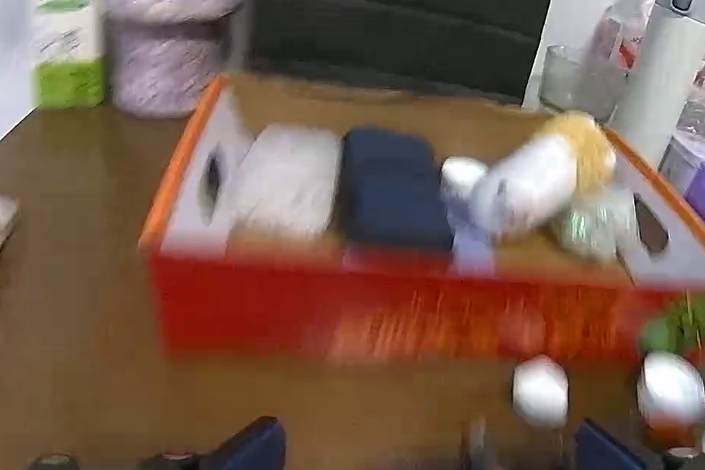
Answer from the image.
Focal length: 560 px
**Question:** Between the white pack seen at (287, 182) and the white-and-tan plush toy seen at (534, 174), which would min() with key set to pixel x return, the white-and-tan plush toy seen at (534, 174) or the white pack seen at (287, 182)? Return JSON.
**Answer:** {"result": "the white pack"}

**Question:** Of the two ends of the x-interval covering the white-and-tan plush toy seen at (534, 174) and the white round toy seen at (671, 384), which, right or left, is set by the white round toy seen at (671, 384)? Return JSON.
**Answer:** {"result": "right"}

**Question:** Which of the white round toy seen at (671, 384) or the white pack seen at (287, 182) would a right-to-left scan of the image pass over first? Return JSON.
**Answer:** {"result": "the white round toy"}

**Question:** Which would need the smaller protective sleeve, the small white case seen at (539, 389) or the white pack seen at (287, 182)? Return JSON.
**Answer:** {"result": "the small white case"}

